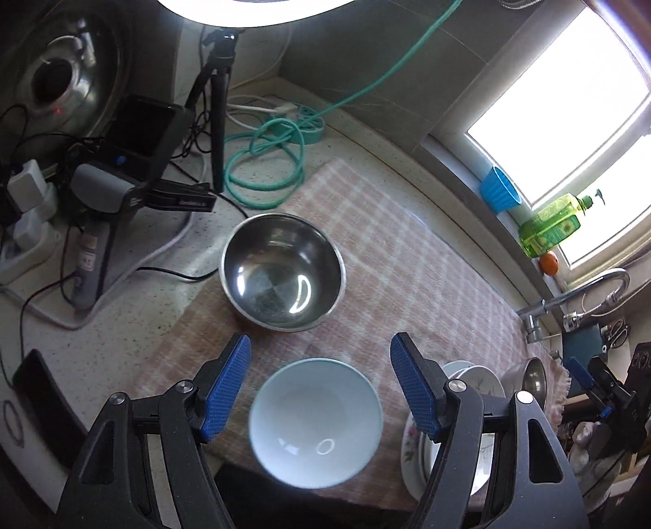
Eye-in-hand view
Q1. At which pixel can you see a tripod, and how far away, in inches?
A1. (218, 118), 9.3 inches

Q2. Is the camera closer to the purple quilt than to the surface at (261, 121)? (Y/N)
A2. Purple quilt not found.

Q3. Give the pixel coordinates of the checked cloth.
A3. (427, 265)

